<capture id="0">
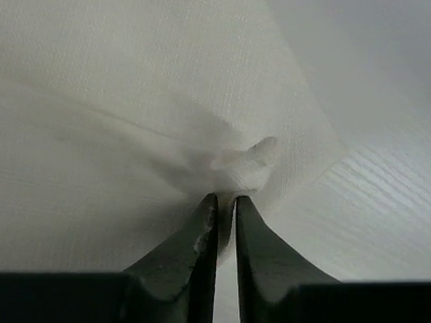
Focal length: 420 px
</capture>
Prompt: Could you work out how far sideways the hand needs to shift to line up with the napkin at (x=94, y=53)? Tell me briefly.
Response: Should be 44 millimeters to the left.

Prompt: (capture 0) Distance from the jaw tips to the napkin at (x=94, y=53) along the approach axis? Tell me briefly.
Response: 37 millimeters.

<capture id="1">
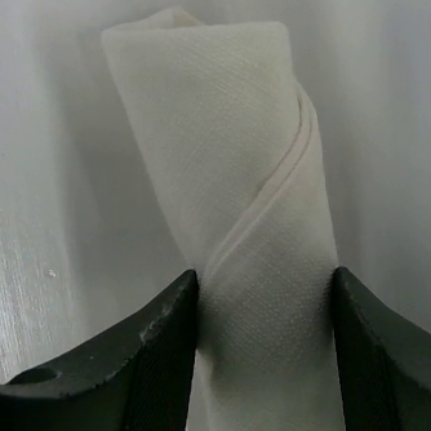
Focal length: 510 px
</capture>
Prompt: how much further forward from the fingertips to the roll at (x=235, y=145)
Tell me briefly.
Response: Roughly 14 millimeters.

